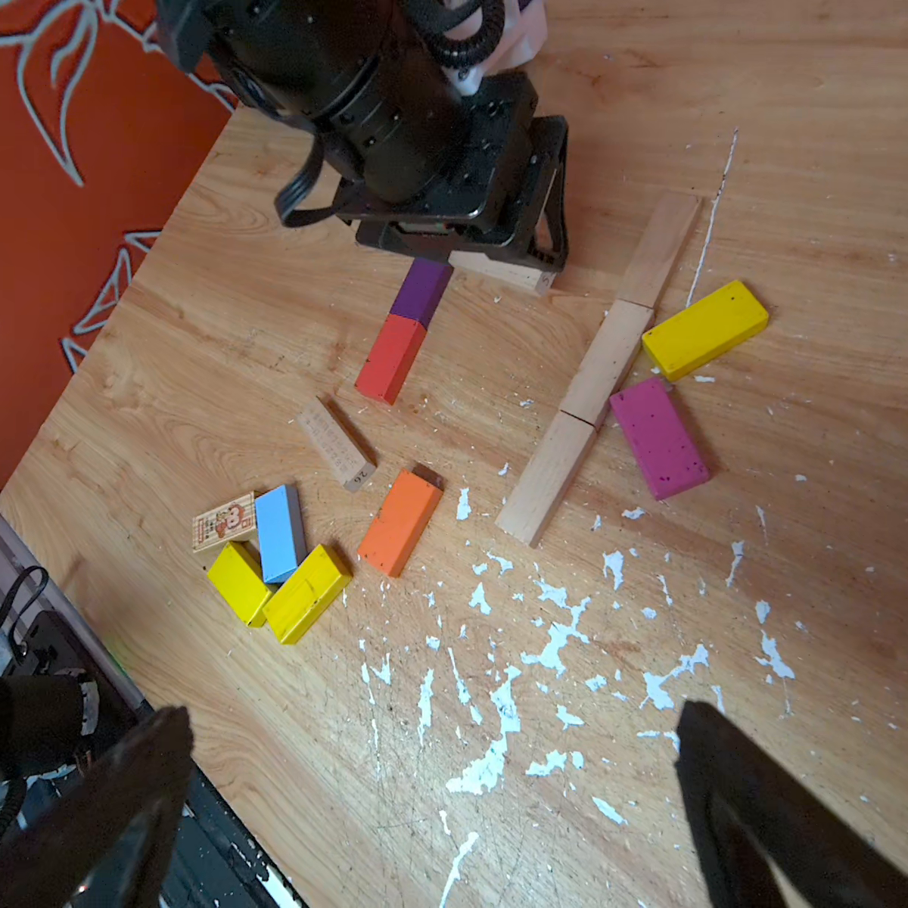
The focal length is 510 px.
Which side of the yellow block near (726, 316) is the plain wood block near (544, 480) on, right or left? left
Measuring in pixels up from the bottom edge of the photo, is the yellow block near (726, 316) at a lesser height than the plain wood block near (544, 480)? no
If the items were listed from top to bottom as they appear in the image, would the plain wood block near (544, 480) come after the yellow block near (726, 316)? yes
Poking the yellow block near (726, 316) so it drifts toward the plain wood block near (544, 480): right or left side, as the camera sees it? right
